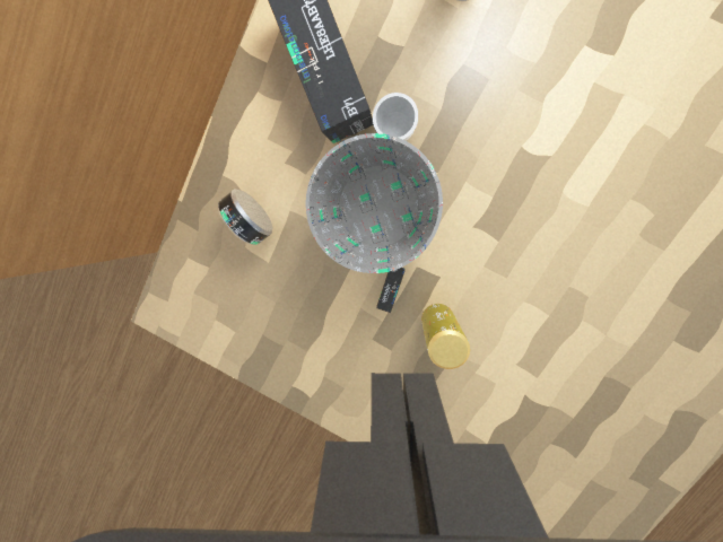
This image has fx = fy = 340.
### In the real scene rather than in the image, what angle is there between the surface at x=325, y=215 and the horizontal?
80 deg

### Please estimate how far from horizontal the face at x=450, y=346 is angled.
0 deg

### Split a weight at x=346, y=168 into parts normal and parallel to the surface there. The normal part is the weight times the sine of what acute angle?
12 deg

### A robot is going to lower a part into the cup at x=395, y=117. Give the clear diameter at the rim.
5.3 centimetres

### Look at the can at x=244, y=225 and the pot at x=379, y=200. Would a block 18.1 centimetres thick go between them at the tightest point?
No

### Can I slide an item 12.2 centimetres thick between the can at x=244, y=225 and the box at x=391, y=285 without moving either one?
Yes

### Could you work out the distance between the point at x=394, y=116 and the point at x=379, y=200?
12.5 centimetres

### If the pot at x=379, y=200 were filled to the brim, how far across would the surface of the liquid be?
16.2 centimetres

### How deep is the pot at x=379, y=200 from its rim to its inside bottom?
11.8 centimetres

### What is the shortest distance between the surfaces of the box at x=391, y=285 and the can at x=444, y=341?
5.1 centimetres

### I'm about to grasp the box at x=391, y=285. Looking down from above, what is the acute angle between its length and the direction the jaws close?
72 deg

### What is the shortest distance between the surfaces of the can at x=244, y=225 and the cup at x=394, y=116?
21.4 centimetres

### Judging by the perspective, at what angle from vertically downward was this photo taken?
12 deg

